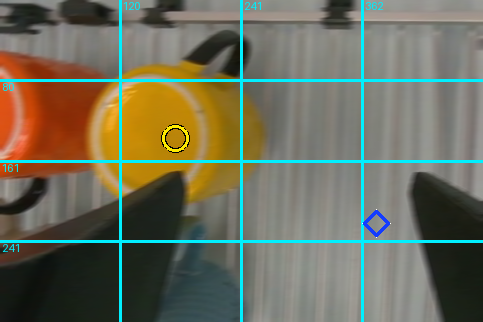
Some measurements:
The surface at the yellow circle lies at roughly two hundred fifteen millimetres from the camera.
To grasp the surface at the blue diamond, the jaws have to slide right.
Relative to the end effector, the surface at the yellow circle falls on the left.
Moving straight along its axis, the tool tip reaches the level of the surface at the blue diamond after sixty-two millimetres.
